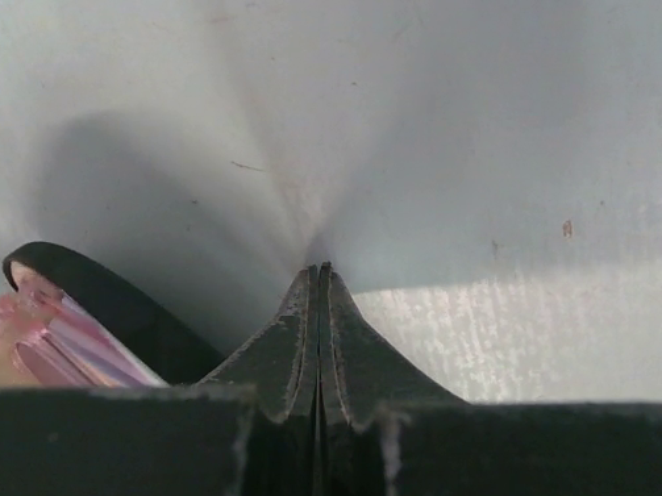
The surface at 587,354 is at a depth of 0.14 m.
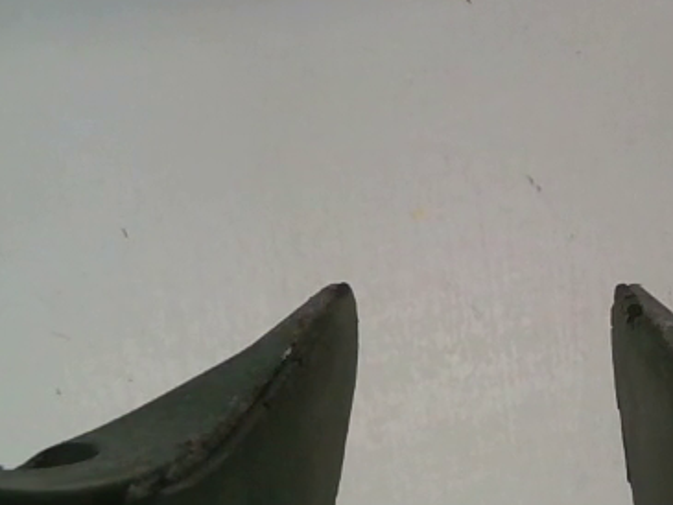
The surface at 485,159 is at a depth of 0.26 m.
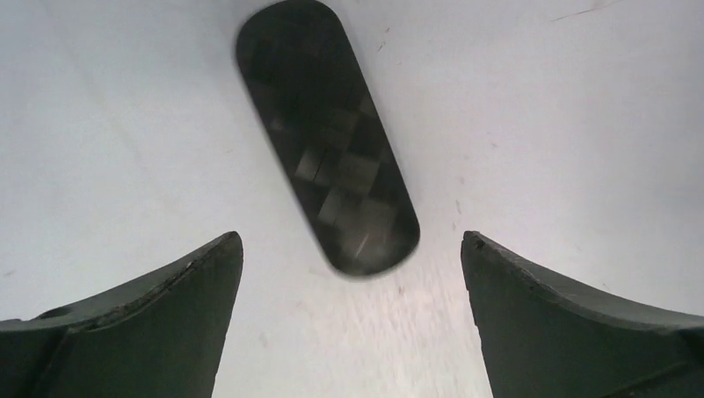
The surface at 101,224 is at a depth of 0.25 m.
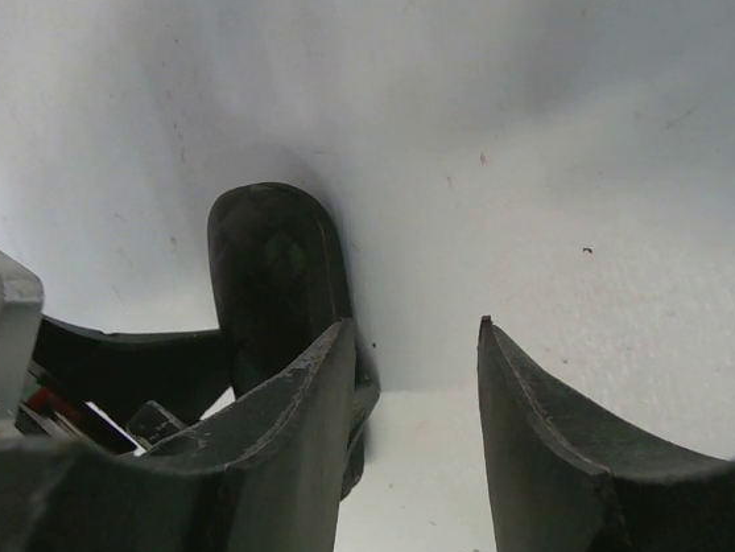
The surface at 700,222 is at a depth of 0.15 m.
